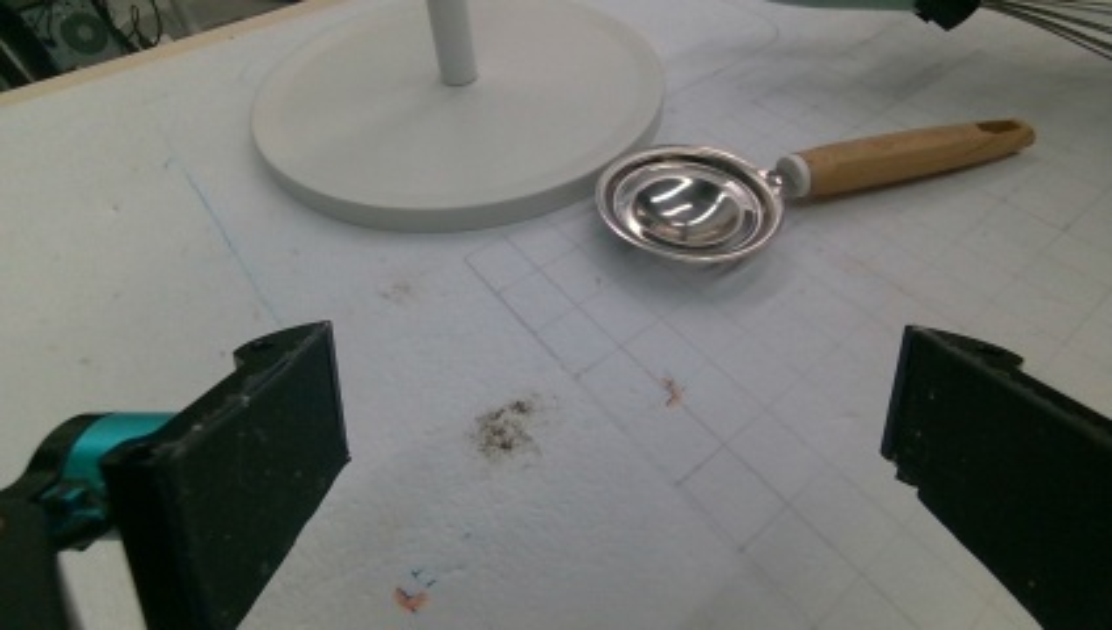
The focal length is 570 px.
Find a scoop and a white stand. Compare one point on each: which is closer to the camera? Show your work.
Scoop: pixel (688, 203), depth ≈ 22.6 cm
White stand: pixel (407, 150), depth ≈ 25.7 cm
Compare the depths: 22.6 < 25.7
Answer: scoop
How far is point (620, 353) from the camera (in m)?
0.196
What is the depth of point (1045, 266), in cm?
21.6
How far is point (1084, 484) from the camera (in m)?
0.064
